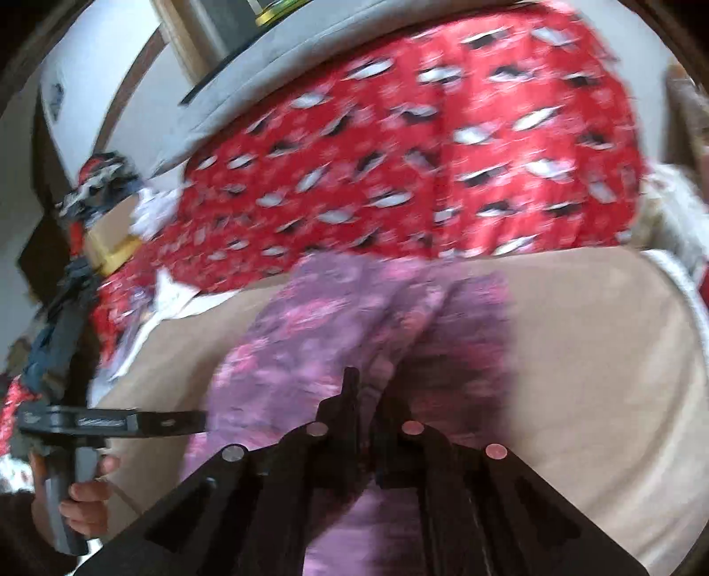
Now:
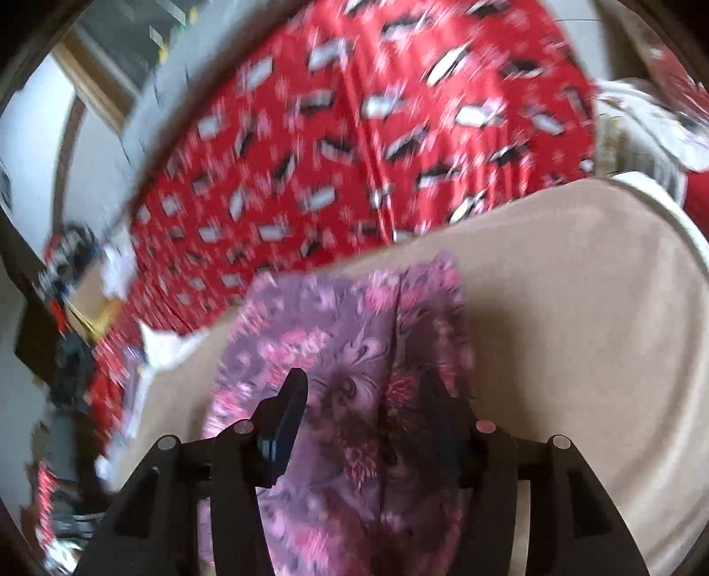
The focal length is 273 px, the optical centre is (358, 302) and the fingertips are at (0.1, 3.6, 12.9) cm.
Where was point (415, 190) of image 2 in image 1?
[478, 217]
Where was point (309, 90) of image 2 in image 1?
[414, 99]
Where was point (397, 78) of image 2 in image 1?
[496, 117]
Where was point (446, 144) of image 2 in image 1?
[515, 185]
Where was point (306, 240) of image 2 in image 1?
[363, 233]
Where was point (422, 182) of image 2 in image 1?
[488, 212]
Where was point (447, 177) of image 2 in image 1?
[510, 214]
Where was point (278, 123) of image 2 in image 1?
[378, 120]
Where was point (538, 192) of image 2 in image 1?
[579, 248]
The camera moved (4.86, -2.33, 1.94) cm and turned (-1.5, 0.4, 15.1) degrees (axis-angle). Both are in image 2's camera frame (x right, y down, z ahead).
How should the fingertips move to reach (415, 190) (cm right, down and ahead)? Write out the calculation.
Match in image 1: (478, 217)
Lens distortion: too large to triangulate
Depth ~ 28.0 cm
Right of the camera ~ 6.4 cm
Down from the camera ~ -12.5 cm
Offset = (right, down, depth) - fingertips = (6.4, -12.5, 28.0) - (0.1, 3.6, 12.9) = (6.3, -16.1, 15.1) cm
Between the fingers? no
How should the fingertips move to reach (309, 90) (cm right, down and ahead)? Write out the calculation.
Match in image 1: (414, 99)
Lens distortion: too large to triangulate
Depth ~ 20.5 cm
Right of the camera ~ -4.9 cm
Down from the camera ~ -21.0 cm
Offset = (right, down, depth) - fingertips = (-4.9, -21.0, 20.5) - (0.1, 3.6, 12.9) = (-5.0, -24.6, 7.6) cm
Between the fingers? no
